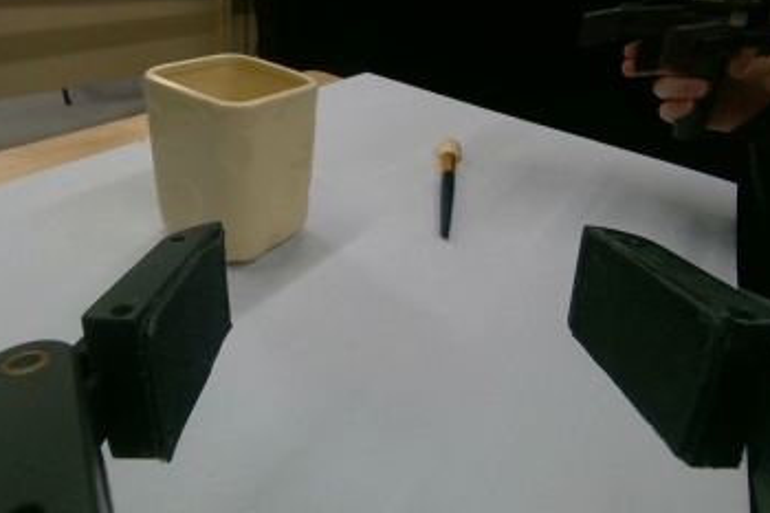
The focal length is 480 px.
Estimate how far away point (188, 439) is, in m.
0.216
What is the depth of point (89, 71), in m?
1.565
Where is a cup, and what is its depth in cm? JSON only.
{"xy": [210, 177], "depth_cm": 27.6}
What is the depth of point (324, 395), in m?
0.244
